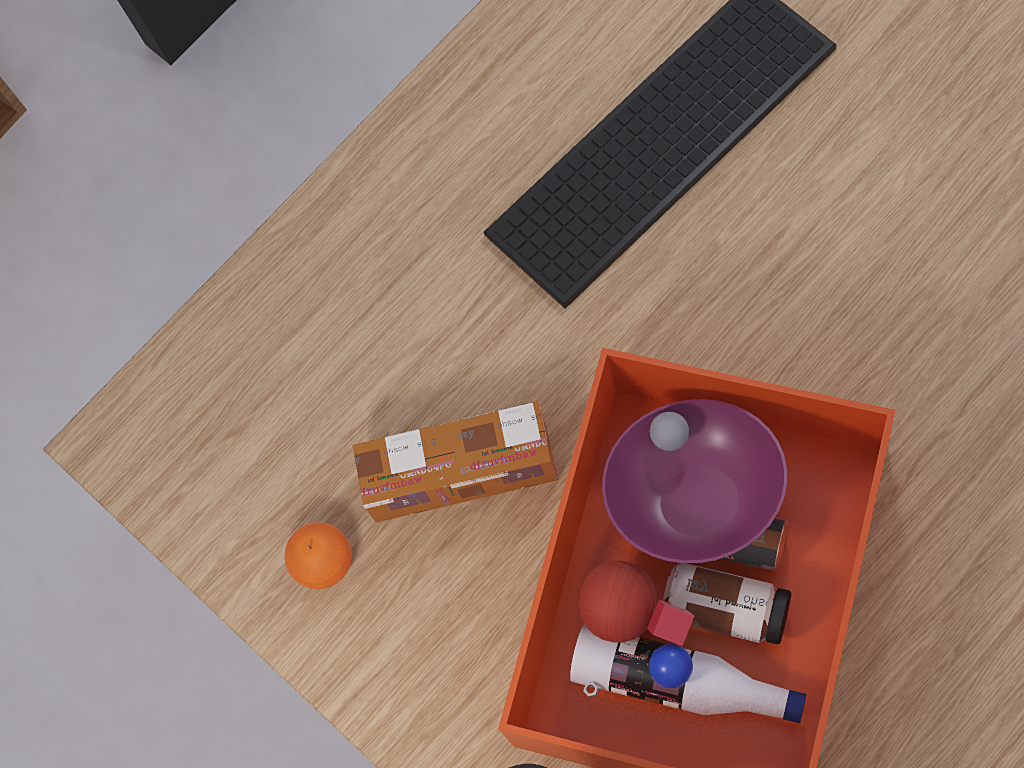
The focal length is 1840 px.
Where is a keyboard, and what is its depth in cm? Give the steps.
Pixel: (657, 144)
Endpoints: (523, 270), (794, 11)
Apparent span = √((794 - 523)² + (270 - 11)²) = 375 px
Real span ≈ 43.4 cm
Distance = focal length · real span / apparent span = 1840 · 43.4 / 375 = 212.9 cm
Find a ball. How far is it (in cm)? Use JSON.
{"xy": [669, 431], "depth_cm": 185.0}
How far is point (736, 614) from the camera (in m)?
1.828
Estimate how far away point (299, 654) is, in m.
1.935
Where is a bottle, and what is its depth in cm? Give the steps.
Pixel: (695, 696)
Endpoints: (574, 651), (803, 708)
Apparent span = √((803 - 574)² + (708 - 651)²) = 236 px
Real span ≈ 23.2 cm
Distance = focal length · real span / apparent span = 1840 · 23.2 / 236 = 180.9 cm
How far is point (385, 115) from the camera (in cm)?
213.4
